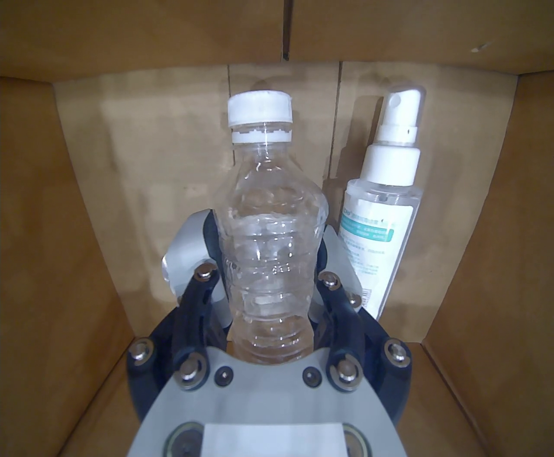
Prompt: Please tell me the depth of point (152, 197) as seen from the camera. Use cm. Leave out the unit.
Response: 15

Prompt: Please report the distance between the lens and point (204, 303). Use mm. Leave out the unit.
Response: 82

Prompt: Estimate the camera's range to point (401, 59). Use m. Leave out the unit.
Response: 0.11

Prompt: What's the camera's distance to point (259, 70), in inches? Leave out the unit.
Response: 5

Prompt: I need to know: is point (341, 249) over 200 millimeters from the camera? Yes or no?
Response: No.

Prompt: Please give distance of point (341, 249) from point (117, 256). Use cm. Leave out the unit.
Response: 18

